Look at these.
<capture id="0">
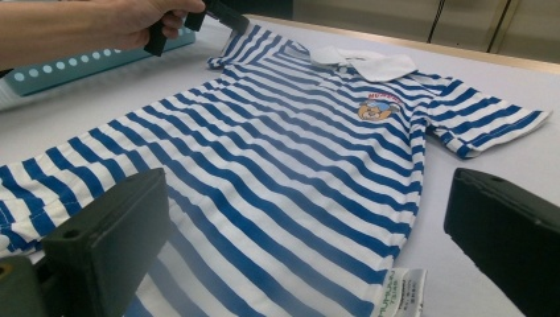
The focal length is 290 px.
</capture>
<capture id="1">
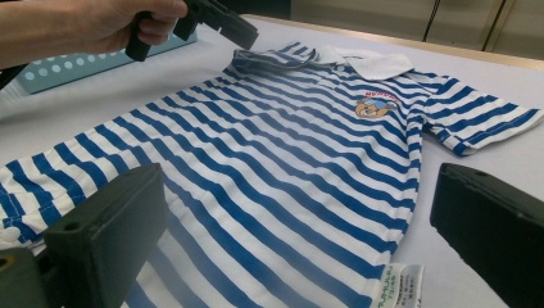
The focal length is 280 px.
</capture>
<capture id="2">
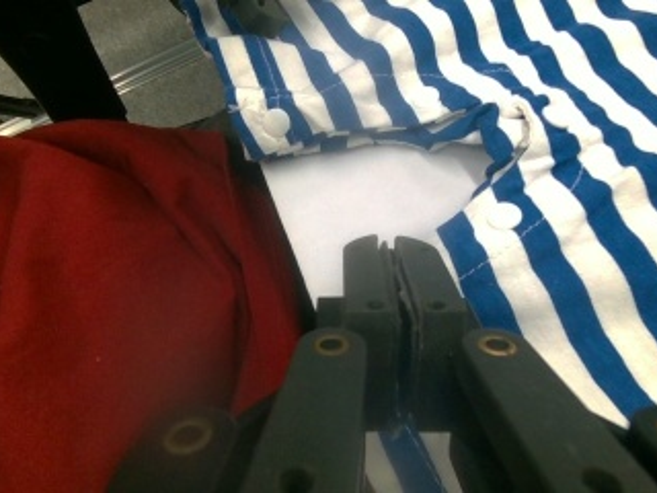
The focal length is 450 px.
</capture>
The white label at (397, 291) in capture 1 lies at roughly five inches from the camera.
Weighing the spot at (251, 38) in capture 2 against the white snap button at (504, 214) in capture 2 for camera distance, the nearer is the white snap button at (504, 214) in capture 2.
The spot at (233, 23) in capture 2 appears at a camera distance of seven inches.
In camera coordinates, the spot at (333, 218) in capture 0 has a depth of seven inches.
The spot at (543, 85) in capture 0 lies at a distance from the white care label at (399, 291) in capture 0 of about thirteen inches.
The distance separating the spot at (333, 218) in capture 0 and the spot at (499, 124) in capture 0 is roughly seven inches.
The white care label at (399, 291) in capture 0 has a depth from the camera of five inches.
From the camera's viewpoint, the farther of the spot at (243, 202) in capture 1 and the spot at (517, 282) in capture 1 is the spot at (243, 202) in capture 1.
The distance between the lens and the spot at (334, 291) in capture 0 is six inches.
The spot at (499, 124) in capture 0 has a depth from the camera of ten inches.
